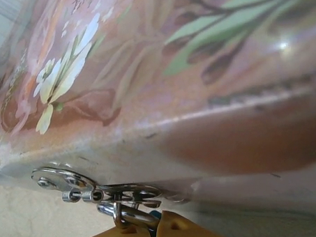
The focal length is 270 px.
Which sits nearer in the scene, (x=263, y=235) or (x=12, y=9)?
(x=263, y=235)

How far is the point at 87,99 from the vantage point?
6.2 cm

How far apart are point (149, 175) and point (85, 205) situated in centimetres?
14.0

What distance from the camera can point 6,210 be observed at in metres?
0.297

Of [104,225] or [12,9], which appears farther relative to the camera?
[12,9]

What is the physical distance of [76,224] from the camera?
185mm

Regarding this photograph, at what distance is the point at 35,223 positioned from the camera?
23.2 cm

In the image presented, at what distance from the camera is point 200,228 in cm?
7.8

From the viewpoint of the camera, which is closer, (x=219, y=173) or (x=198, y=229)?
(x=219, y=173)

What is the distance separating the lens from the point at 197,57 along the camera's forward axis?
0.043 meters

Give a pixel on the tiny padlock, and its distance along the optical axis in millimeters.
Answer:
(134,213), 80 millimeters

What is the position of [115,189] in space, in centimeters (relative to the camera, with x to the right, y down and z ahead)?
(-1.3, 2.2, 8.2)

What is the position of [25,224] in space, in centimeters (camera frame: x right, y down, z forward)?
(-12.3, 9.8, 24.6)

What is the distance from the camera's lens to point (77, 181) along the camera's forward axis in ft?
0.248

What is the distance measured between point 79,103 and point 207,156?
0.033 m

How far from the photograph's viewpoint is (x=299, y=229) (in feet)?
0.296

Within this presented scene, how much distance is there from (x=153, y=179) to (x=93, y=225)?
124 mm
